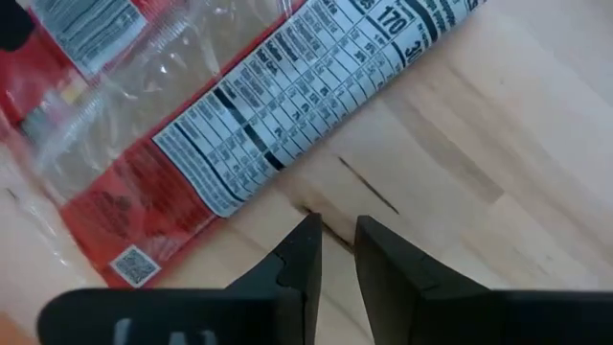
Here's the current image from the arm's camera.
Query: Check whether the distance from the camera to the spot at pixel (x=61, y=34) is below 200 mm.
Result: yes
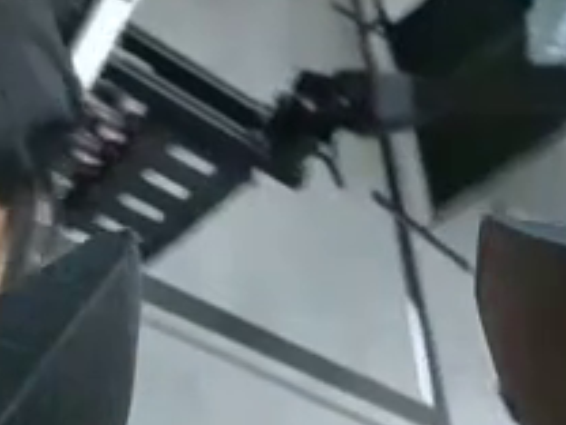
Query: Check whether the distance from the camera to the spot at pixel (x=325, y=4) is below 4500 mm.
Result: yes
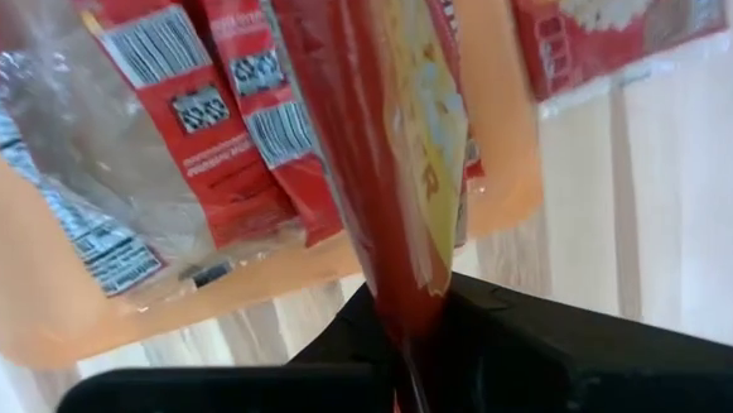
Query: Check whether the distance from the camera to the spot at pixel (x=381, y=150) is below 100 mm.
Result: yes
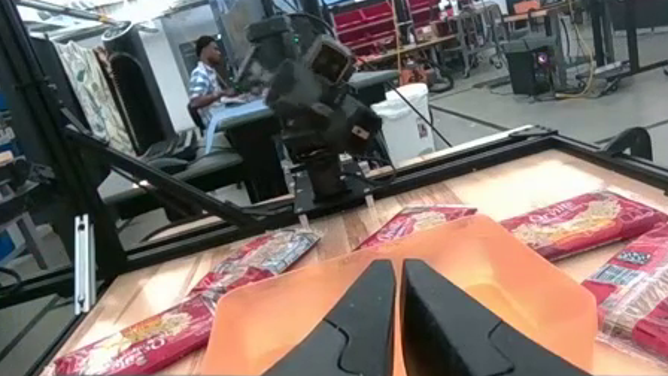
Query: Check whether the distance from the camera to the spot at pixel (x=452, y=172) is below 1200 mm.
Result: yes
